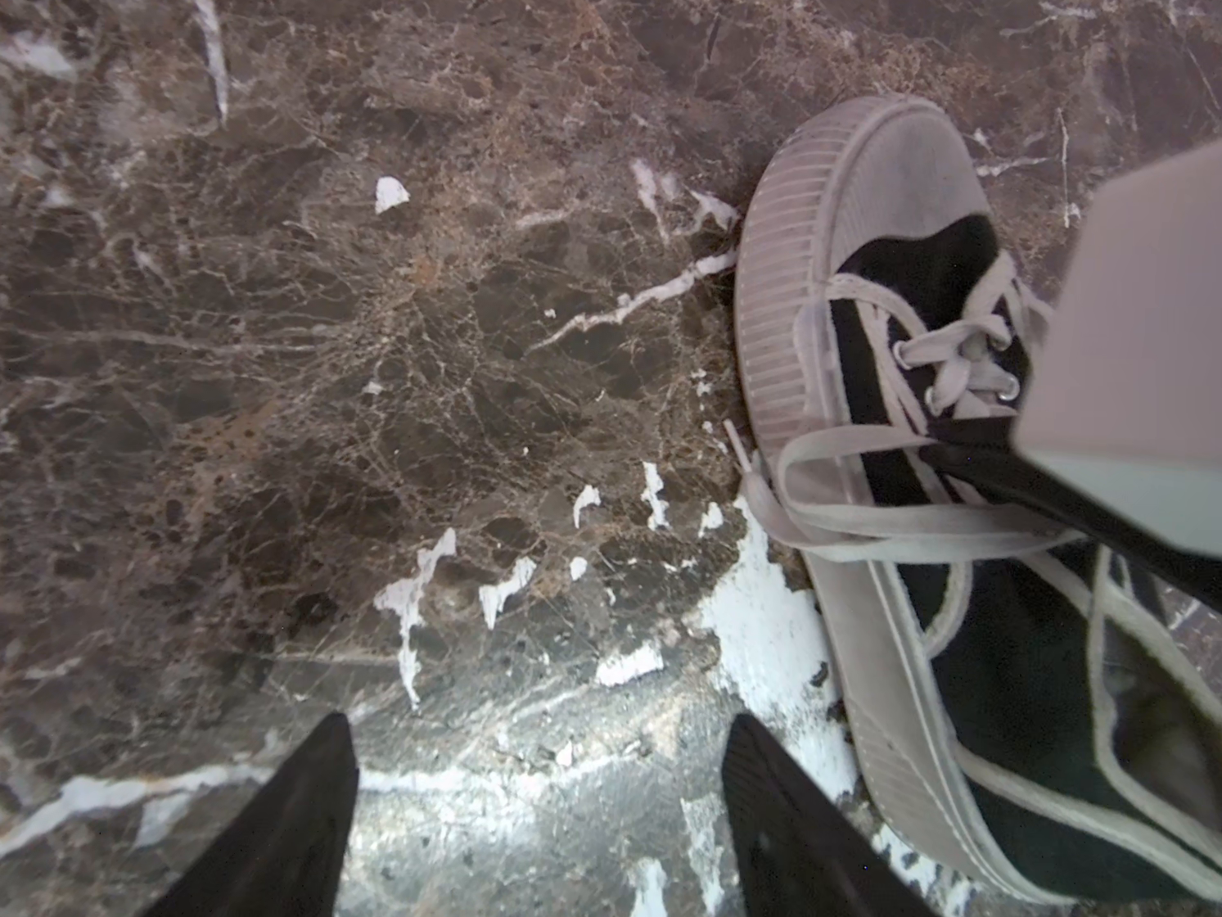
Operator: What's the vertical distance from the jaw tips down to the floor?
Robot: 6.5 cm
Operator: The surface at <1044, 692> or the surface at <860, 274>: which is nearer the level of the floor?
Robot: the surface at <860, 274>
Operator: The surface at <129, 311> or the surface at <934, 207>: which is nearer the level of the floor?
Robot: the surface at <129, 311>
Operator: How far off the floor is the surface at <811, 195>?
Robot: 3.0 cm
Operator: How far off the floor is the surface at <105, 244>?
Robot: 0.0 cm
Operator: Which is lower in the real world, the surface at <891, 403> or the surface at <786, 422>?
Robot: the surface at <786, 422>
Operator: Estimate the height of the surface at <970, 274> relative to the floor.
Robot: 3.7 cm
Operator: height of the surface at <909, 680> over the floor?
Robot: 3.3 cm
